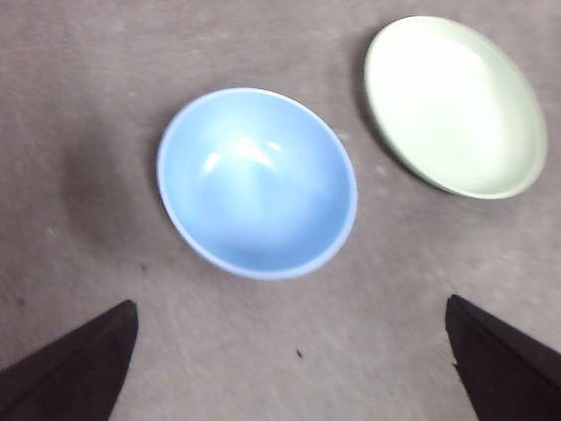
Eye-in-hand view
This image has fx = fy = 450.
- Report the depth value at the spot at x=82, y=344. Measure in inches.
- 3.9 in.
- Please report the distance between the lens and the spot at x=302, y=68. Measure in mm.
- 416 mm.
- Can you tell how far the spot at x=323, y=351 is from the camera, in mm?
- 331 mm.
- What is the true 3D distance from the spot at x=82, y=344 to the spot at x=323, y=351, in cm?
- 25.6 cm.
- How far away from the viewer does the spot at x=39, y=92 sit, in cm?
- 32.9 cm.
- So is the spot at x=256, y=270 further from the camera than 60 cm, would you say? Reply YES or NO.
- NO.
